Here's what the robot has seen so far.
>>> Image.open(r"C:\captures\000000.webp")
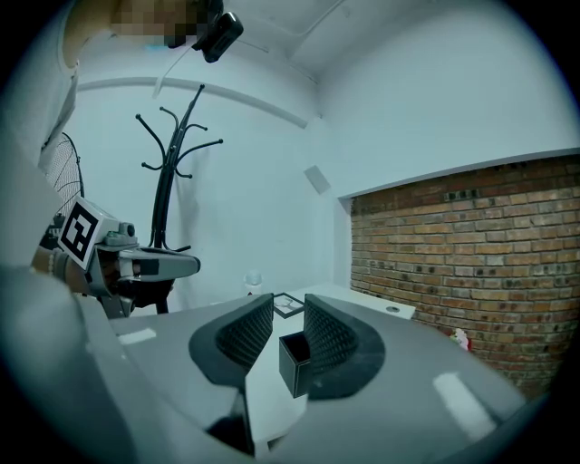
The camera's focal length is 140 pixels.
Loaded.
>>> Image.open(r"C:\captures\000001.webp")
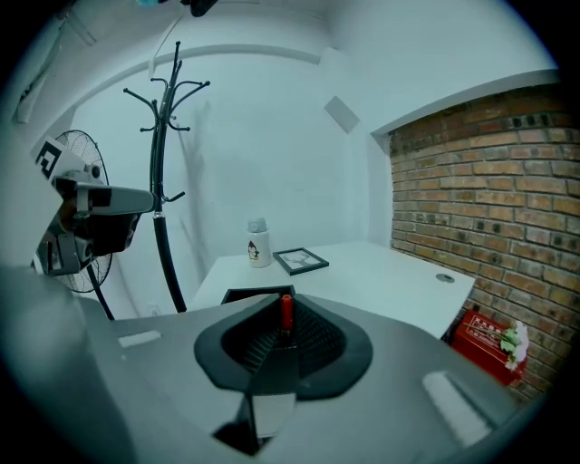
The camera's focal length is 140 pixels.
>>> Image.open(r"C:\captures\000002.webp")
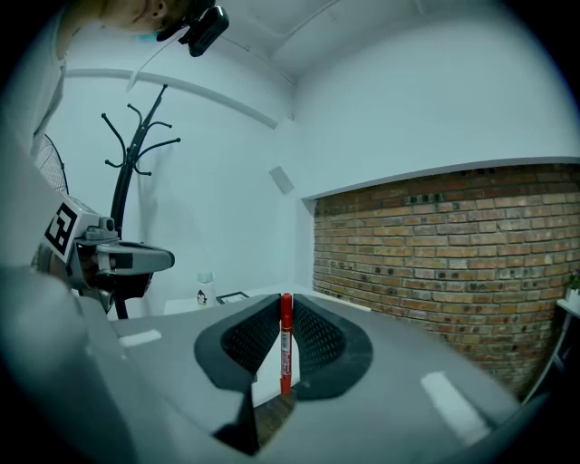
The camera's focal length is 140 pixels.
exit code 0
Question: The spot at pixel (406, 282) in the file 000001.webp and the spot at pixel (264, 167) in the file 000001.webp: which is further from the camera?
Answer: The spot at pixel (264, 167) in the file 000001.webp

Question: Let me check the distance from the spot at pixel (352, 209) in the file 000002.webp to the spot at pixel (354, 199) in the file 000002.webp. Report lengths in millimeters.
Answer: Approximately 68 millimeters

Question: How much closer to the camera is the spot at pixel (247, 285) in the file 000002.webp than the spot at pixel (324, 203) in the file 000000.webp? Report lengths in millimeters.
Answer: 160 millimeters

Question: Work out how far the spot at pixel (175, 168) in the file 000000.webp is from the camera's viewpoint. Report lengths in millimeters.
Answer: Approximately 411 millimeters

